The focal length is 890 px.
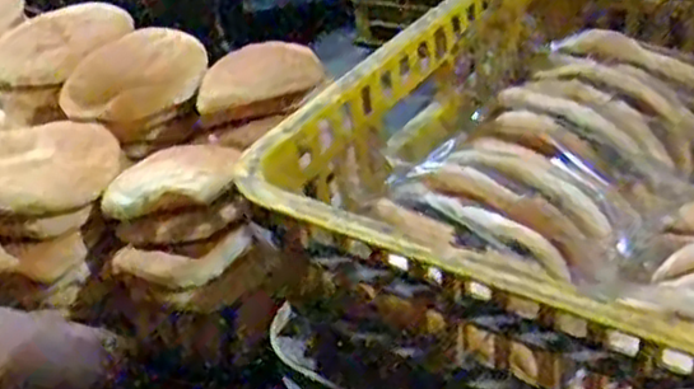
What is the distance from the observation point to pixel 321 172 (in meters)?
0.59

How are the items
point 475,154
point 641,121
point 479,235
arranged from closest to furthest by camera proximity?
point 479,235, point 475,154, point 641,121

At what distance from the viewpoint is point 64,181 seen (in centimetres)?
87.9

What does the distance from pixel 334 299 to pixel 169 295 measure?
35.4 centimetres

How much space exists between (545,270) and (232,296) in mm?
367

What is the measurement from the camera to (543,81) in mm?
705

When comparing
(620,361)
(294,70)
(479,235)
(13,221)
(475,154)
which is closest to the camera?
(620,361)

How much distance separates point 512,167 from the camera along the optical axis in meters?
0.60

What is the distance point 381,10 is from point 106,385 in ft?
4.42

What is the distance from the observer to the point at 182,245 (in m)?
0.81

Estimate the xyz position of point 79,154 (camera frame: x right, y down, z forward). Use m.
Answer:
(-0.274, -0.041, 0.912)

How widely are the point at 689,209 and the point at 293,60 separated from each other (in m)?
0.50

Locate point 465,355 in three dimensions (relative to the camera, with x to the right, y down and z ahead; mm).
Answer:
(64, 87, 484)

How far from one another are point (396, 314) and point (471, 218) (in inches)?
3.68

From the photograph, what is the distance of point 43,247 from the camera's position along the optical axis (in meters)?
0.87

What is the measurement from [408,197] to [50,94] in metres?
0.57

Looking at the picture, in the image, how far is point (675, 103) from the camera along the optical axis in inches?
27.36

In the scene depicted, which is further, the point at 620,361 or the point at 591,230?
the point at 591,230

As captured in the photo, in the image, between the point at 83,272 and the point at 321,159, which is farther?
the point at 83,272

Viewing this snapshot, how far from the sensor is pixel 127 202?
0.81m

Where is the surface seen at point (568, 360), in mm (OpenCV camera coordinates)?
(109, 82, 440)

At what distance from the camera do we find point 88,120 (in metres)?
0.96

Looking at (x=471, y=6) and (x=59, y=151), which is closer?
(x=471, y=6)
